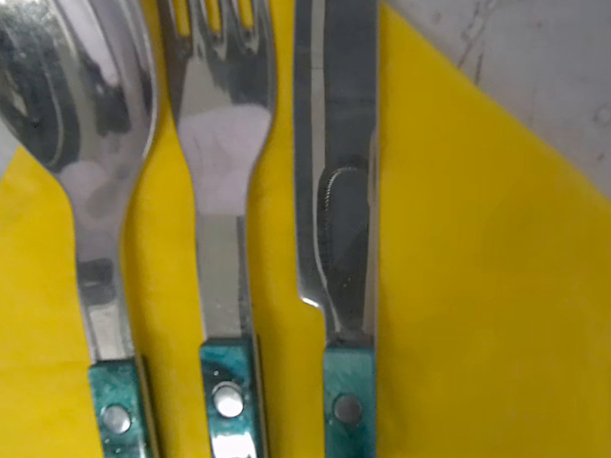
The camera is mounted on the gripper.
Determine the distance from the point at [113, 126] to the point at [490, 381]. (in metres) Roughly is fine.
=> 0.09 metres.
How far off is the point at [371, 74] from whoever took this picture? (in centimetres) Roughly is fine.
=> 11 centimetres.
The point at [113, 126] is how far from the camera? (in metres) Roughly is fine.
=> 0.11 metres.
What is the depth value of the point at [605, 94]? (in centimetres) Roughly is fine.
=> 10 centimetres.
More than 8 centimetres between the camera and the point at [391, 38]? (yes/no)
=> Yes.
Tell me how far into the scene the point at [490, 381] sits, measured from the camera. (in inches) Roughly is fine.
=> 4 inches.
